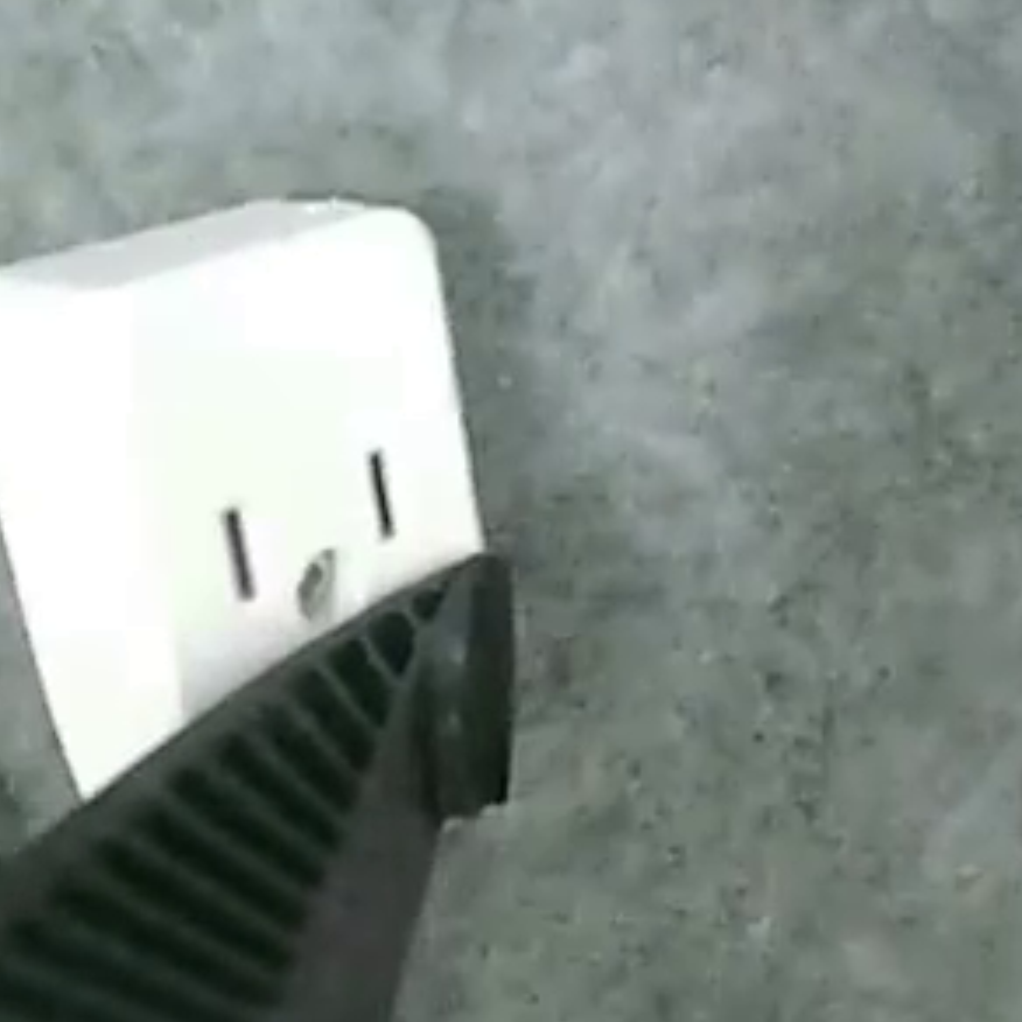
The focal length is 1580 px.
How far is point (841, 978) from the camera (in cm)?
15.2
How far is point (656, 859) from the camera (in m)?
0.14
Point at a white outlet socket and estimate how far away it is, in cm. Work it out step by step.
Location: (218, 456)
Edges: (5, 540), (463, 424)
Span in the image = √((463 - 5)² + (540 - 424)²) = 472 px
Actual span ≈ 3.4 cm
Distance from the camera = focal length · actual span / span in the image = 1580 · 3.4 / 472 = 11.4 cm
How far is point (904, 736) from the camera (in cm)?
15.0
